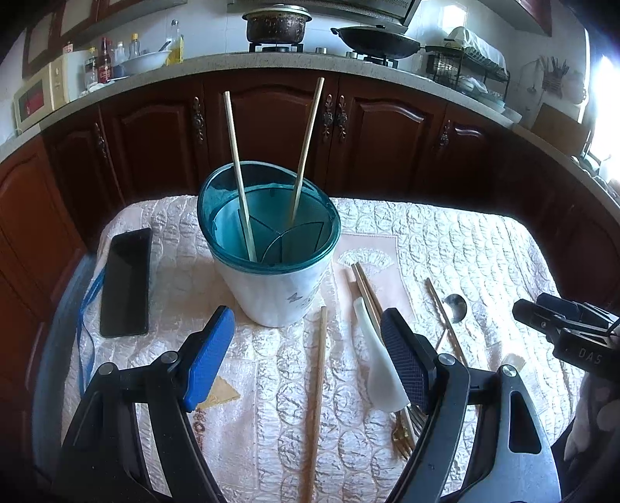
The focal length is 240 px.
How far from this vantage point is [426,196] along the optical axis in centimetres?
89.8

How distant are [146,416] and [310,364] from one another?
0.18 meters

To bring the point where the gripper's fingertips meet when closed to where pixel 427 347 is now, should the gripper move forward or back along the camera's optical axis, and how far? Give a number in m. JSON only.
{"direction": "back", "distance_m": 0.051}

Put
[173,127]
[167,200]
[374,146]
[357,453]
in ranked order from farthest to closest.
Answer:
[374,146] → [173,127] → [167,200] → [357,453]

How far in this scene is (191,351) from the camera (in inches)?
3.09

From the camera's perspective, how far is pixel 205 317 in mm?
248

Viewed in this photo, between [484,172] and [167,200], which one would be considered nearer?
[167,200]

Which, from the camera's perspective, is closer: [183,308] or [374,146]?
[183,308]

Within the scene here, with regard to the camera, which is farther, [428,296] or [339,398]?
[428,296]

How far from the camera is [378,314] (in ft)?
0.87

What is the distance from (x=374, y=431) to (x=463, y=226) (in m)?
0.35

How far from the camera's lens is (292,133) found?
67.9cm

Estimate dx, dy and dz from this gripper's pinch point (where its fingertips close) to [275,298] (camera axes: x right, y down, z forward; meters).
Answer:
(-0.026, 0.003, 0.065)

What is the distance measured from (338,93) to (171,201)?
57.1cm

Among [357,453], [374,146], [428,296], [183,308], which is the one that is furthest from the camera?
[374,146]

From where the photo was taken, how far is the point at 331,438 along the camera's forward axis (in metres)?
0.17

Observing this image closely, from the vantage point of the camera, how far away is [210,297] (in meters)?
0.27

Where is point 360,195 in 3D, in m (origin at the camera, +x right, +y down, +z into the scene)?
(0.205, -0.218, 0.875)

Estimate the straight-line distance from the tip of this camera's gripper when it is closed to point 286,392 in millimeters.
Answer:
123

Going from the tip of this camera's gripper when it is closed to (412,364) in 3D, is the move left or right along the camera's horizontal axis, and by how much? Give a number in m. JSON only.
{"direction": "right", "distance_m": 0.040}

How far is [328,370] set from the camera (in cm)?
21.9

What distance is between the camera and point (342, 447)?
6.40 inches

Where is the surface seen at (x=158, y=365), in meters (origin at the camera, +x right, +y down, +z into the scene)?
(-0.053, 0.041, 0.067)

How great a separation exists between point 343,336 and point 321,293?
62mm

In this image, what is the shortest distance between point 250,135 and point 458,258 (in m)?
0.66

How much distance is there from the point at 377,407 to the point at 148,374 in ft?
0.69

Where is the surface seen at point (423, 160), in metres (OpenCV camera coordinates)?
(0.441, -0.350, 0.775)
